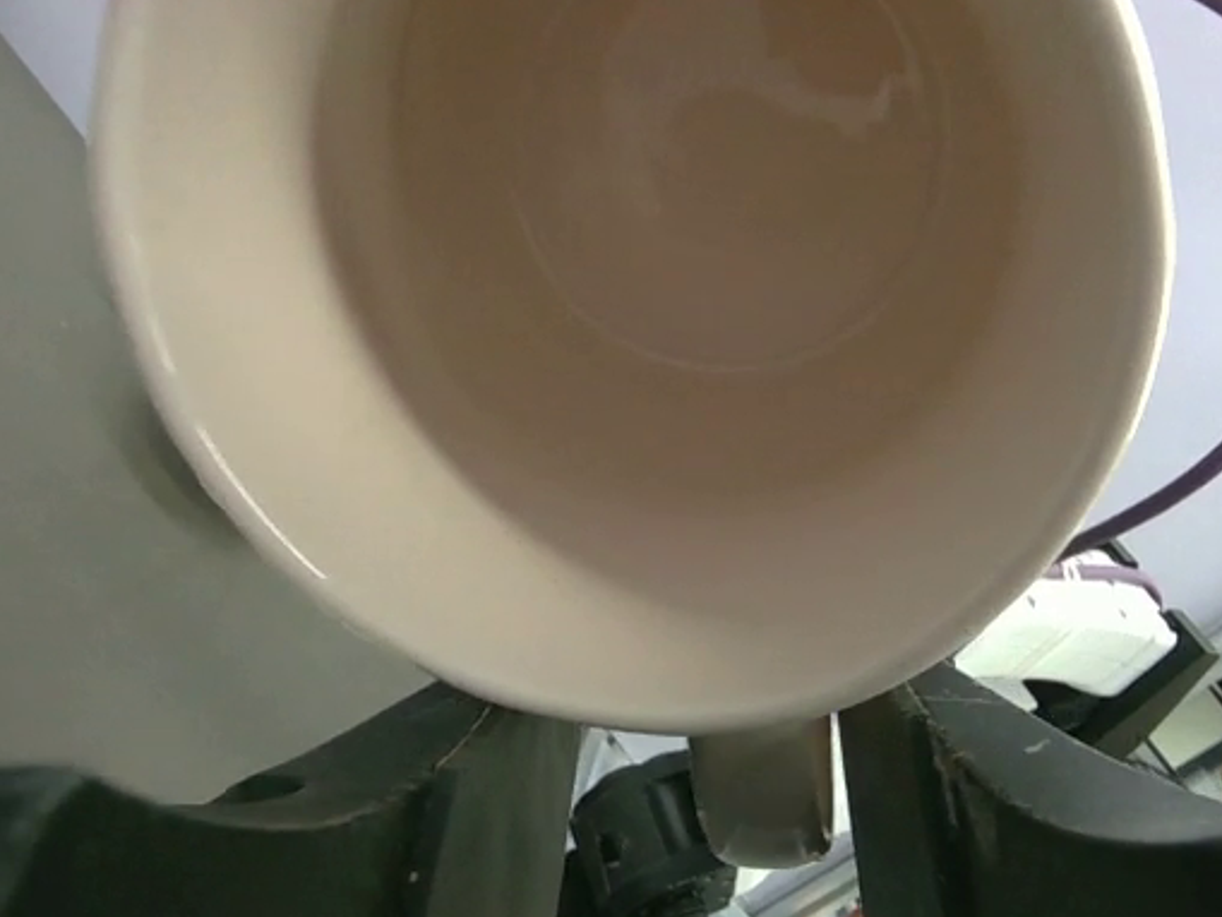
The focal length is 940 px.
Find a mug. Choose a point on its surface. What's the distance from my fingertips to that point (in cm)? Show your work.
Where the fingertips would meet: at (704, 610), depth ≈ 14.9 cm
Mug: at (647, 301), depth ≈ 13.0 cm
Forward = object depth − fingertip depth = 13.0 − 14.9 = -1.9 cm
Right of the fingertips ≈ -0.8 cm
Down from the fingertips ≈ -4.5 cm
Distance = √(forward² + right² + down²) = √((-1.9)² + (-0.8)² + (-4.5)²) = 4.9 cm
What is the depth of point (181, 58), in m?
0.081
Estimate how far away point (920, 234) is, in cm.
12.0
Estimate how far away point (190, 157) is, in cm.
8.5
